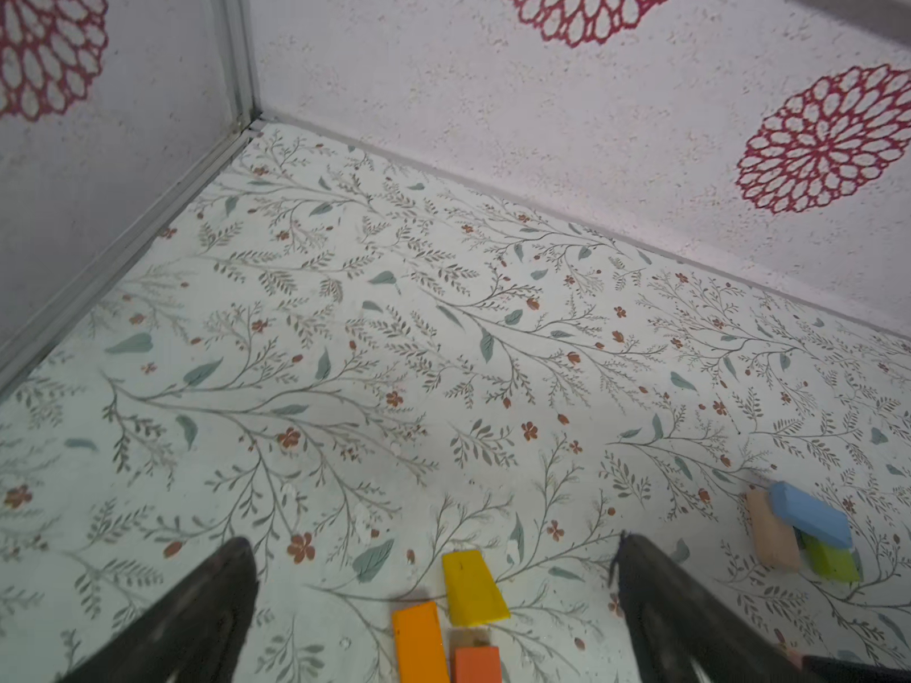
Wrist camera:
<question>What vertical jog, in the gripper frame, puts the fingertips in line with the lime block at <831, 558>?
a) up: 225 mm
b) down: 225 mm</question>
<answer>b</answer>
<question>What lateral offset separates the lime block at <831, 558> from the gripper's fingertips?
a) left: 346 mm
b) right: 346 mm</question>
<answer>b</answer>
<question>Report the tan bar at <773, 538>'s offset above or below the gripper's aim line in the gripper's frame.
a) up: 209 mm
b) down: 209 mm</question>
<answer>b</answer>
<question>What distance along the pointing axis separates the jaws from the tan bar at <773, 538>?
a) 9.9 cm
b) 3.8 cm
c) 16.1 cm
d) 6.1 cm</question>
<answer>c</answer>
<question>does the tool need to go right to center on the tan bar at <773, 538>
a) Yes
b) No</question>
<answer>a</answer>
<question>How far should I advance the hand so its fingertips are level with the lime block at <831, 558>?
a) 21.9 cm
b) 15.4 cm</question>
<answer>b</answer>
